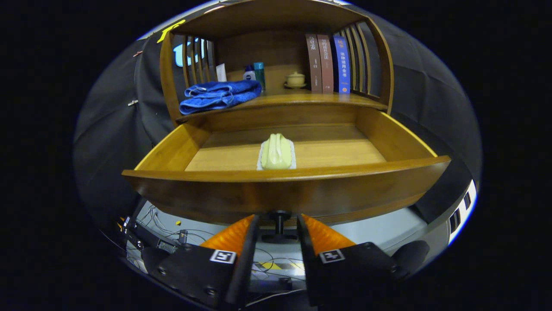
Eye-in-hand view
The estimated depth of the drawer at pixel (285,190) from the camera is 0.117 m.
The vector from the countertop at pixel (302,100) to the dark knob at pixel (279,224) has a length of 0.258 m.
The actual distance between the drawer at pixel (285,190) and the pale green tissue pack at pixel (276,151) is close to 0.142 m.
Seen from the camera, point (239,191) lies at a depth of 0.120 m.
